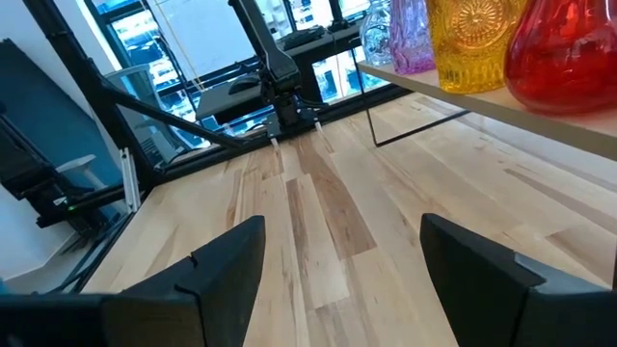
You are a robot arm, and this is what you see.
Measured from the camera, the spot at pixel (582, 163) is 0.34 meters away.
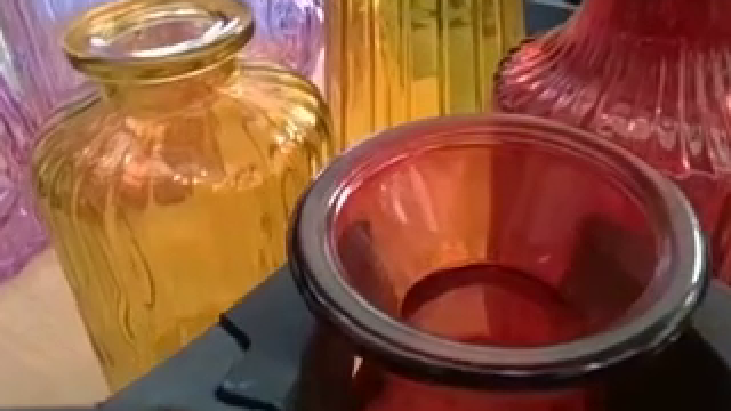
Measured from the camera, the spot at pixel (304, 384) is 0.07 meters away.
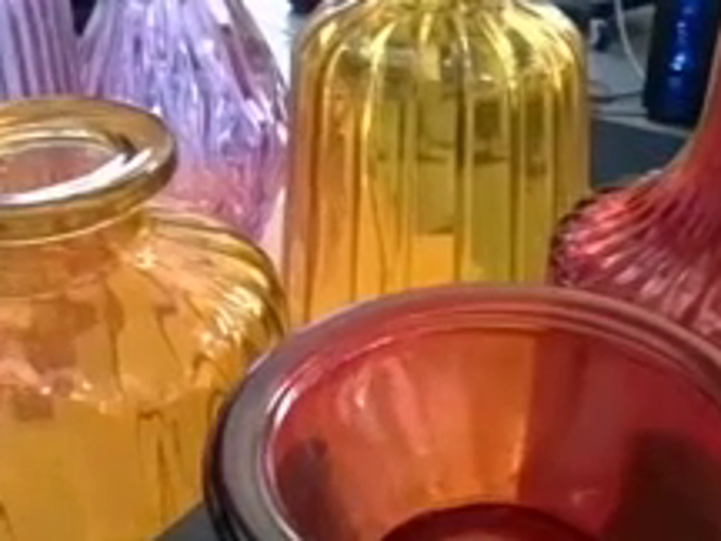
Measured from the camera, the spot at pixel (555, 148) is 0.19 meters away.
